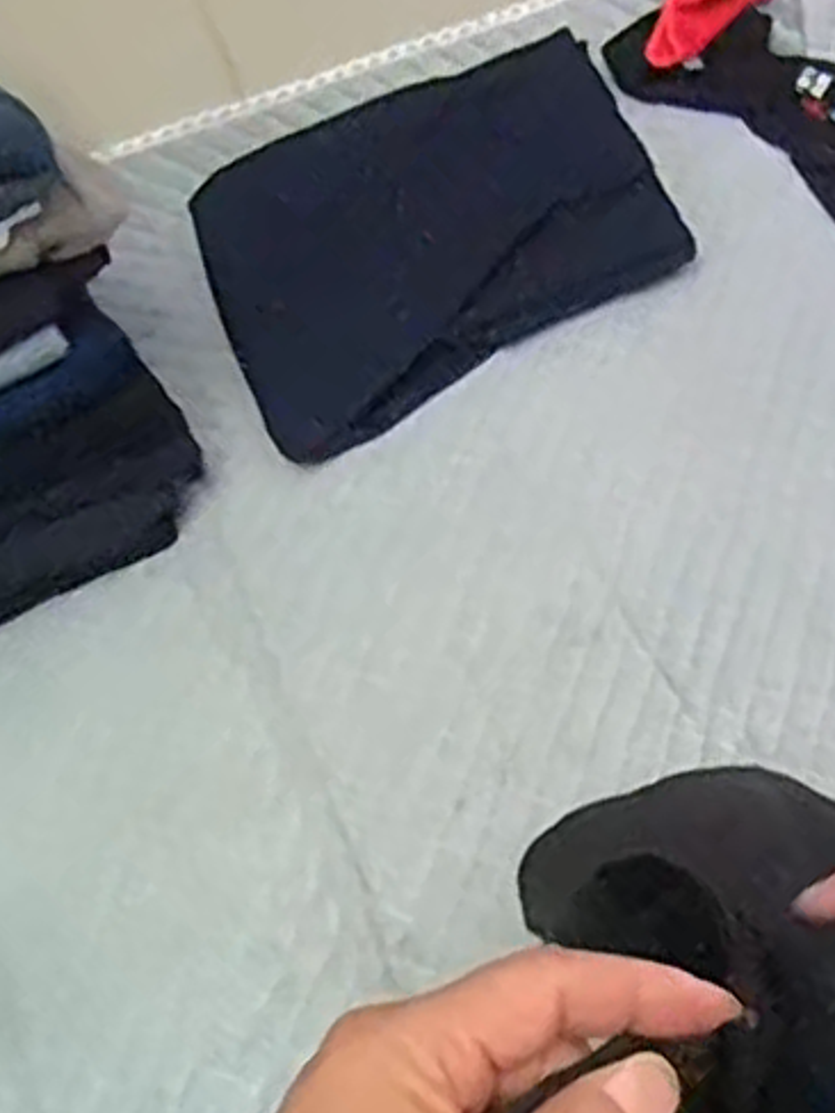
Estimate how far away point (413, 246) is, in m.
0.994
